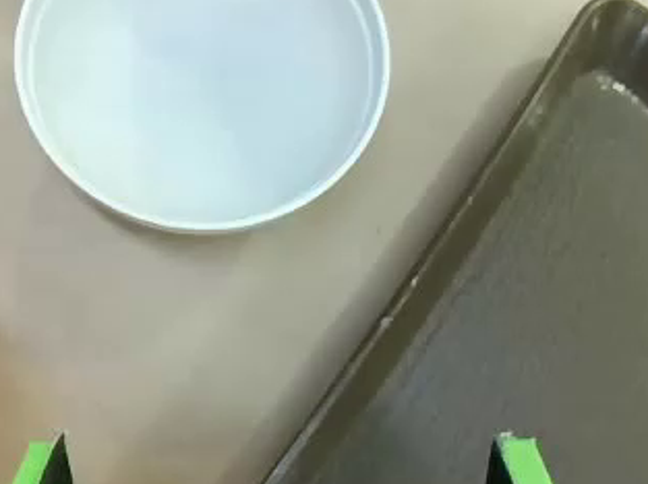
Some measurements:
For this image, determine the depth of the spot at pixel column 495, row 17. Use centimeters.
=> 29.3
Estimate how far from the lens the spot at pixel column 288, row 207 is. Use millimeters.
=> 208
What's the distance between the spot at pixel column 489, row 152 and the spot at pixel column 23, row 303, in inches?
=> 7.0
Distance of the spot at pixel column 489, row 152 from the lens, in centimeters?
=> 28.2
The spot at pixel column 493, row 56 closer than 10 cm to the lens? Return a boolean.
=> false
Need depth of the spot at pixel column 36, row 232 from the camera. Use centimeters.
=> 24.3
